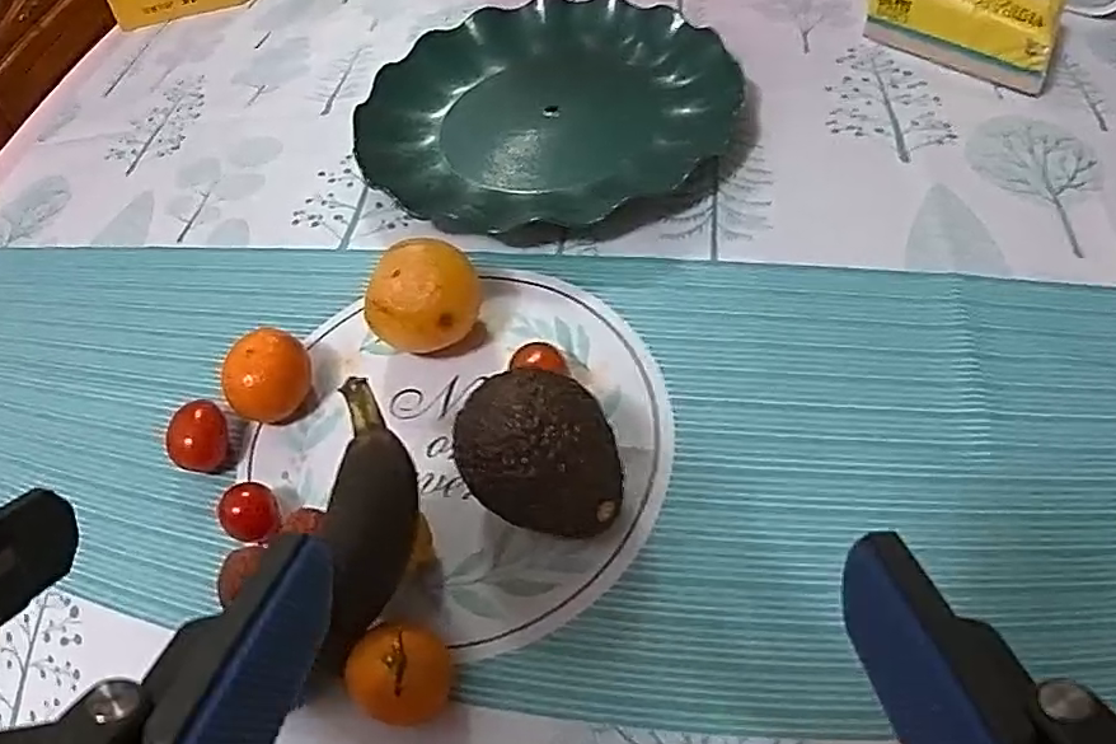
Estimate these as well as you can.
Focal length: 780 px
Q1. If I poke the yellow tissue pack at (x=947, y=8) on its left side, will it slide toward the centre of the photo?
A1. No

Q2. In the camera image, the avocado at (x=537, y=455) is absent from which side of the yellow tissue pack: right or left?
A2. Right

Q3. To get the yellow tissue pack sharp after focusing on the avocado, would the focus have to move closer in?
A3. No

Q4. A person stands across from the camera looking straight at it. To that person, is the avocado on the left or right side of the tomato at (x=198, y=433)?
A4. Left

Q5. If this photo were flipped upside down, would the tomato at (x=198, y=433) appear above the yellow tissue pack?
A5. Yes

Q6. Does the yellow tissue pack fail to be farther from the lens than the avocado?
A6. No

